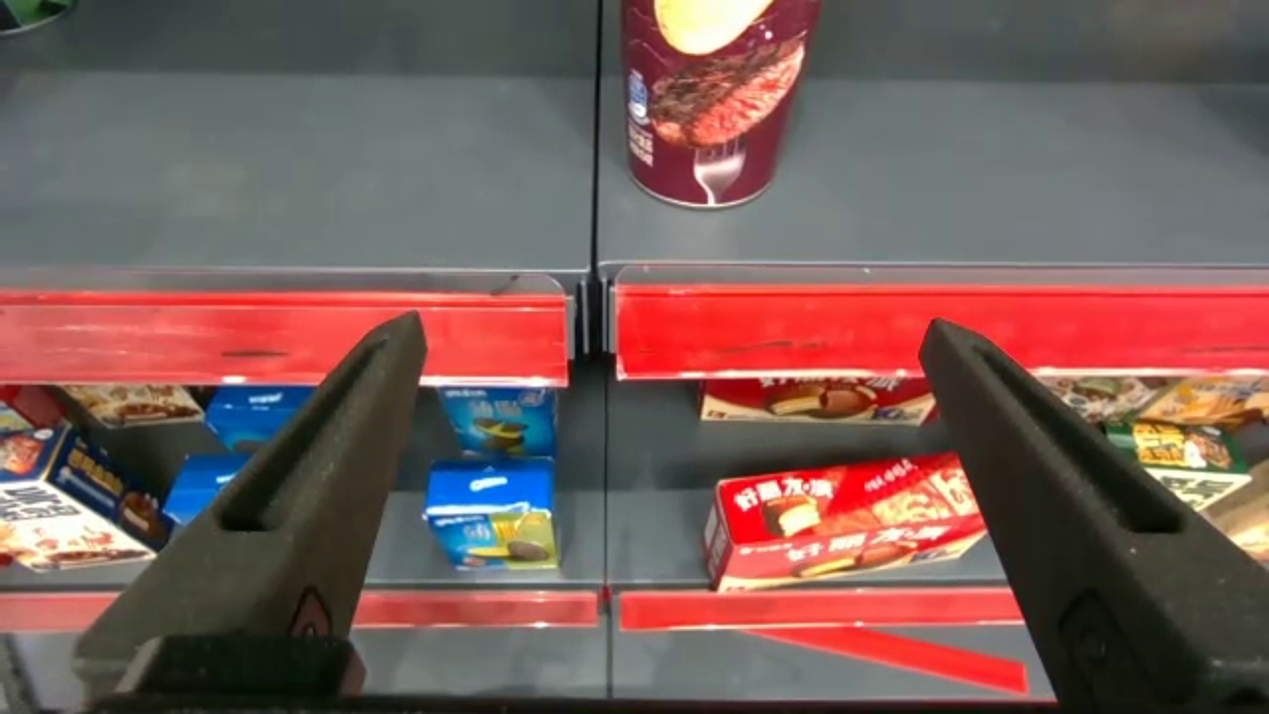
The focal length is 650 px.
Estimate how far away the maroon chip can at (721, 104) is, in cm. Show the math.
True size ≈ 6.8 cm
Endpoints: (627, 104), (790, 104)
Size in the image = 790 - 627 = 163 px
Depth = focal length * true size / size in the image = 650 * 6.8 / 163 = 27.1 cm
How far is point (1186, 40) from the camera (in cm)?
40.3
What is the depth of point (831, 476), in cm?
55.9
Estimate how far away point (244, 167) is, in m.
0.301
